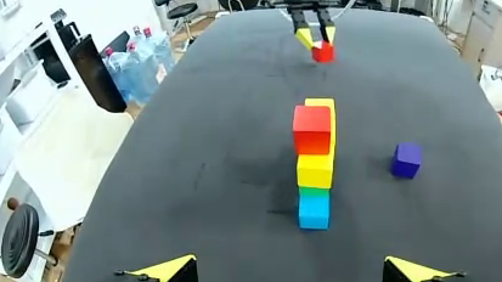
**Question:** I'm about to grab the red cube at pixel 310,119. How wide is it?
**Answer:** about 1.1 in

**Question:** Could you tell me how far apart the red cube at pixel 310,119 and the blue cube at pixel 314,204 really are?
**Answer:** about 3.7 in

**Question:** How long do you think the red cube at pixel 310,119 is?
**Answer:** about 1.6 in

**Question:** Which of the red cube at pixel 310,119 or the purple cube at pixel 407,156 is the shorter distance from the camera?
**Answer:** the red cube

